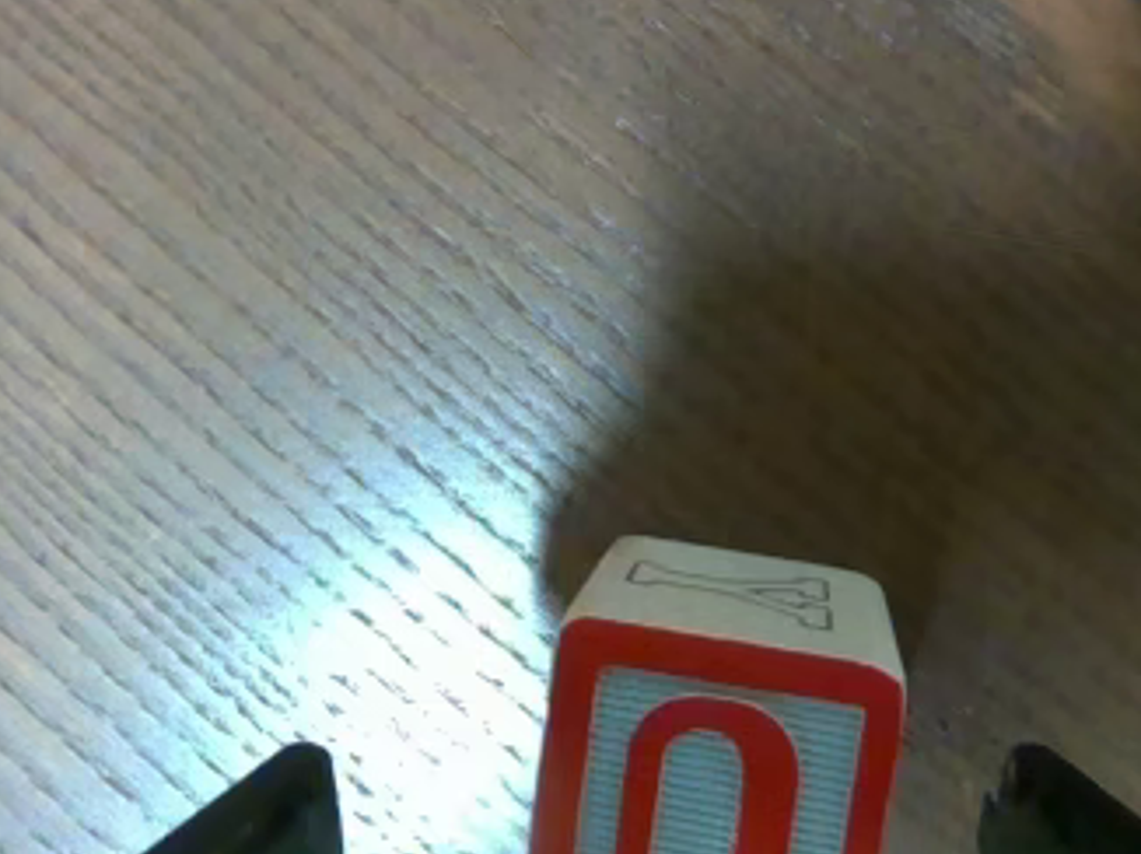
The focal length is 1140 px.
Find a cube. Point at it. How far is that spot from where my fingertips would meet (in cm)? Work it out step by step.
Where the fingertips would meet: at (641, 813), depth ≈ 9.5 cm
Cube: at (726, 670), depth ≈ 9.5 cm
Ahead = object depth - fingertip depth = 9.5 - 9.5 = 0.0 cm
Right of the fingertips ≈ 0.7 cm
Down from the fingertips ≈ -1.2 cm
Total distance = √(ahead² + right² + down²) = √(0.0² + 0.7² + (-1.2)²) = 1.4 cm
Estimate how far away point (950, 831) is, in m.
0.126
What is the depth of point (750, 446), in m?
0.124
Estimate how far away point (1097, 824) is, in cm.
7.9
